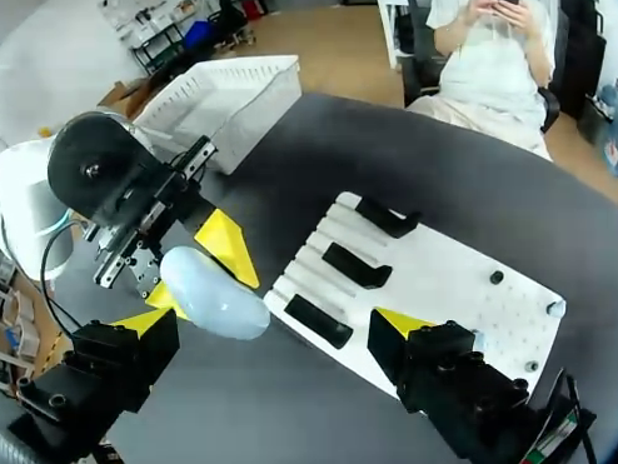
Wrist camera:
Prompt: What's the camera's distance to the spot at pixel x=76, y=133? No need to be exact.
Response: About 4 inches from the camera.

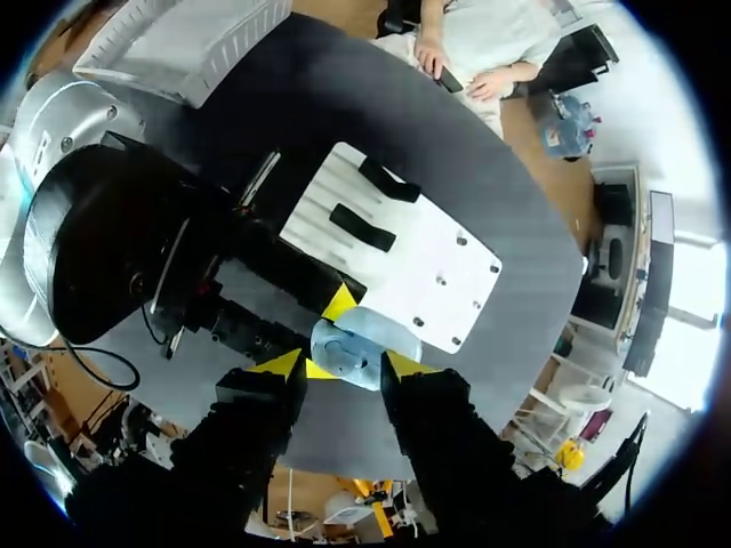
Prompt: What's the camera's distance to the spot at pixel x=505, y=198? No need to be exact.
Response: About 13 inches from the camera.

